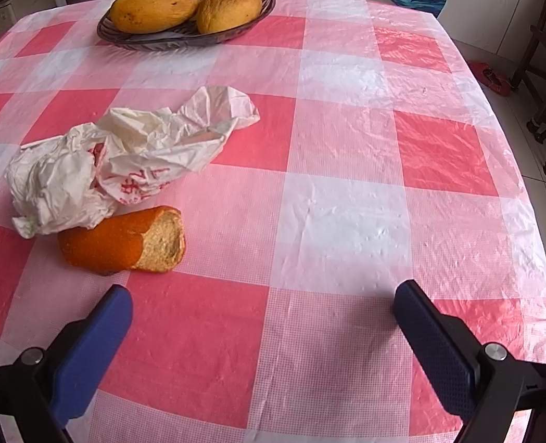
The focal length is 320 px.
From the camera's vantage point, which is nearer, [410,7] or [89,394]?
[89,394]

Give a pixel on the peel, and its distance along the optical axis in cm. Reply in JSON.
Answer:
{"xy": [124, 240], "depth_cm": 10.8}

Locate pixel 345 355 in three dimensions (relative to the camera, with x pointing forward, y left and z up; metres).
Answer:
(0.105, -0.026, -0.048)

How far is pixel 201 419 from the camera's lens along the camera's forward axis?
0.09m

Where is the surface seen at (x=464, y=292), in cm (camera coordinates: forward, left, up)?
(11.4, -8.0, -3.1)

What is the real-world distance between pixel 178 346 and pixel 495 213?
0.512 feet

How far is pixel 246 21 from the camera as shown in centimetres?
19.4

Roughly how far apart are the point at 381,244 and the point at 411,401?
0.07 metres

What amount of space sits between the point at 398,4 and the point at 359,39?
0.86m

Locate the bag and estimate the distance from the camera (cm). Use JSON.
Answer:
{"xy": [129, 157], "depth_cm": 10.3}

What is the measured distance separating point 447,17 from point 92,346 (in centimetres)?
125.1

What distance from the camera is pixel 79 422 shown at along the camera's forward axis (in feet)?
0.28

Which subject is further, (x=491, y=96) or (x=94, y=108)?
(x=491, y=96)

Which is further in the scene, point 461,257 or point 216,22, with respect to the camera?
point 216,22

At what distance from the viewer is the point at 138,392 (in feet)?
0.31

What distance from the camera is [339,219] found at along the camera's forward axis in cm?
13.3

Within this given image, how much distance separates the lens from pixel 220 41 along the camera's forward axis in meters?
0.20

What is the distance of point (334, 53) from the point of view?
0.647 ft

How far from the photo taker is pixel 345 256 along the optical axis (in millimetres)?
124
